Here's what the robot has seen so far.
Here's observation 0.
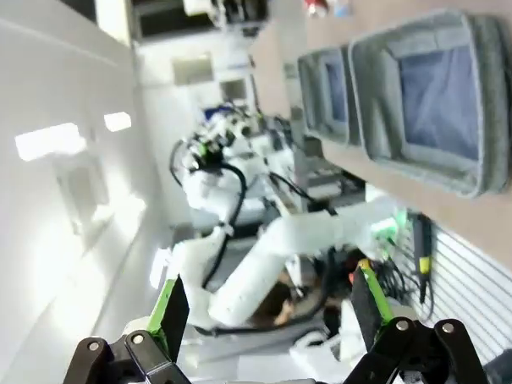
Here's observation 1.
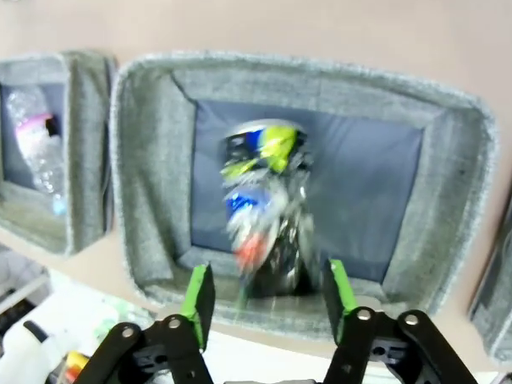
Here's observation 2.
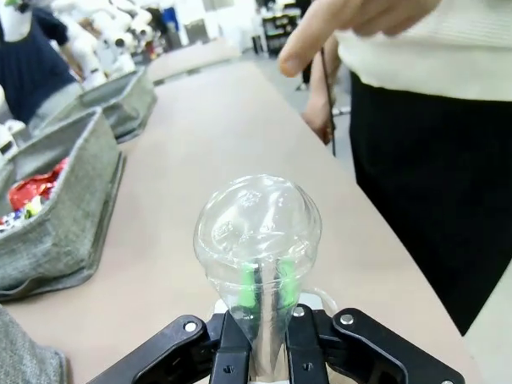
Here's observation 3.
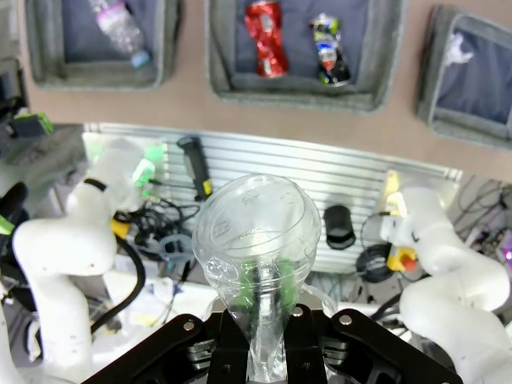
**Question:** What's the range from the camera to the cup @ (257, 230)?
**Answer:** 11.1 cm

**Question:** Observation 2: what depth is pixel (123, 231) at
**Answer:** 31.7 cm

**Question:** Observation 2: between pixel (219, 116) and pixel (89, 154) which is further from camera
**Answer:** pixel (219, 116)

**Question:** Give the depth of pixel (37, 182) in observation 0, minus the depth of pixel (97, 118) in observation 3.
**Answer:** 147.6 cm

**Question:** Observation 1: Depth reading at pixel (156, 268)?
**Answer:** 29.4 cm

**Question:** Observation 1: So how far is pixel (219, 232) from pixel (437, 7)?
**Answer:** 31.3 cm

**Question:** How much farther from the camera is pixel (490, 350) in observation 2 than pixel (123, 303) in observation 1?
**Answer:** 15.5 cm

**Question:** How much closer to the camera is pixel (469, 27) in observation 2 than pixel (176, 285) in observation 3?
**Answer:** 78.4 cm

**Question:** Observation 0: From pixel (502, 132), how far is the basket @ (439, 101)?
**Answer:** 16.3 cm

